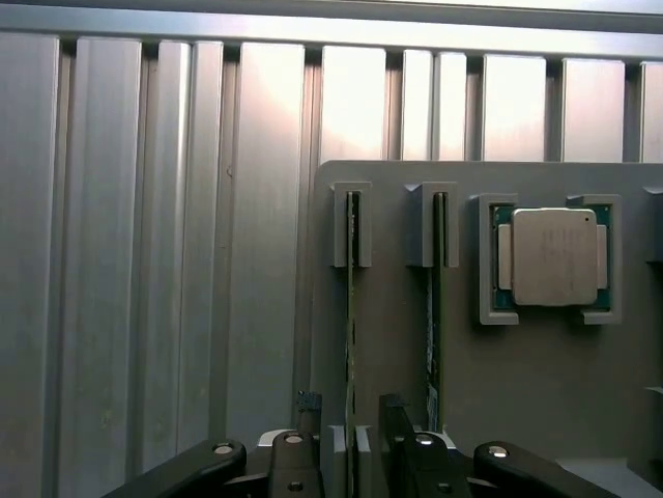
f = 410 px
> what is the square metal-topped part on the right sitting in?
A grey bracketed holder
> Please report the distance between the lens and the processor chip at [554, 256]. Tell me briefly.
Looks like 17.7 cm.
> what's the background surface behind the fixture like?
It's a silver, ribbed metal surface with long parallel grooves.
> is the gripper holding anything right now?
Nothing, the fingers look open
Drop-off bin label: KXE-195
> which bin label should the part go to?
KXE-195
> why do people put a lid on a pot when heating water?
The lid traps heat and steam, so the water boils faster and uses less energy.
